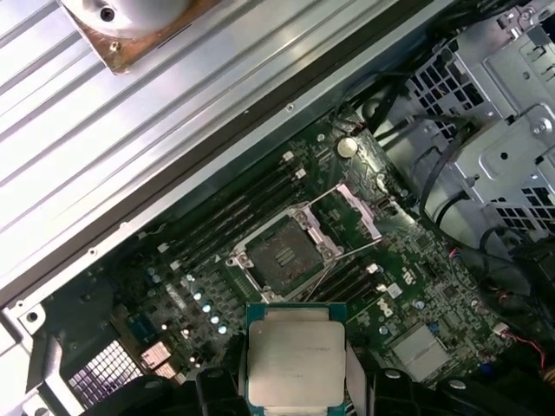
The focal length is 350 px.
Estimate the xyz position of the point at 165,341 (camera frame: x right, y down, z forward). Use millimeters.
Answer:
(-104, 121, 321)

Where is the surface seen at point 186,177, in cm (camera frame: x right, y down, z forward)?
(-5.1, -2.0, 19.2)

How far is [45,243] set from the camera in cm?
35.8

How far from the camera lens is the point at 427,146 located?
364 millimetres

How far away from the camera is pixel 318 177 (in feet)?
1.133

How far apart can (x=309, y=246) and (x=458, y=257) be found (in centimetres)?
15.5

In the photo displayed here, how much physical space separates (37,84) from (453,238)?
45.8 centimetres

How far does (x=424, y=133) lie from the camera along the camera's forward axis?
363mm

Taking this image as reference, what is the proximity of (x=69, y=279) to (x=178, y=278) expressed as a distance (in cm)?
15.2

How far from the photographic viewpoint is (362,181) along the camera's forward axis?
1.138ft

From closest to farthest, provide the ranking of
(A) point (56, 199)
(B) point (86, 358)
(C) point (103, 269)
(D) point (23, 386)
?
(D) point (23, 386) < (B) point (86, 358) < (C) point (103, 269) < (A) point (56, 199)

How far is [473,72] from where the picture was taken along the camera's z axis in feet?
0.879

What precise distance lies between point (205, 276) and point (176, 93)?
0.194 metres

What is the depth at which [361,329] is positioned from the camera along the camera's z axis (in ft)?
1.145

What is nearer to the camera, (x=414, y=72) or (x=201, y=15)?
(x=414, y=72)

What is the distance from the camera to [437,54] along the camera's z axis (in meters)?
0.287

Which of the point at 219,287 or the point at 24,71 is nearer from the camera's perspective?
the point at 219,287

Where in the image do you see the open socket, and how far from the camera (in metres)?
(281,257), 0.343 metres
